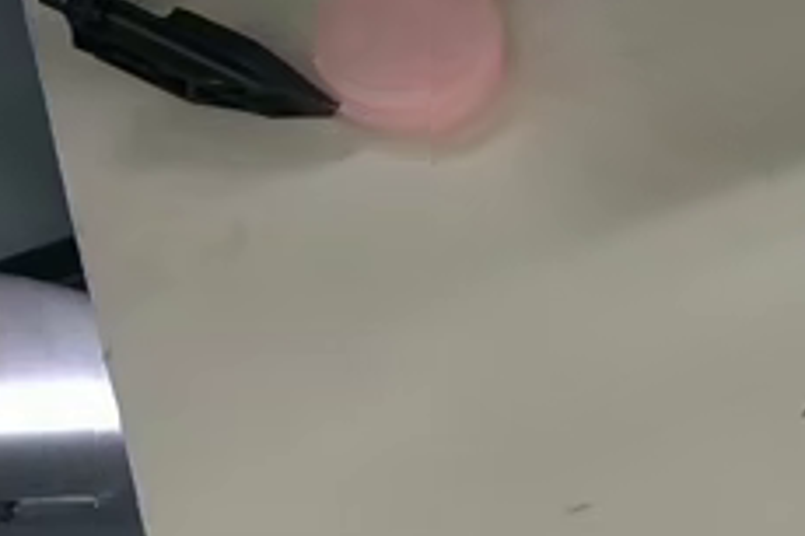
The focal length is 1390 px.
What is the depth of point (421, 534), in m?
0.32
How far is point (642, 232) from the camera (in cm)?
35.5
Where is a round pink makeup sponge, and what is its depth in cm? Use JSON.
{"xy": [407, 47], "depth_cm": 39.0}
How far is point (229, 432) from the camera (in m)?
0.34
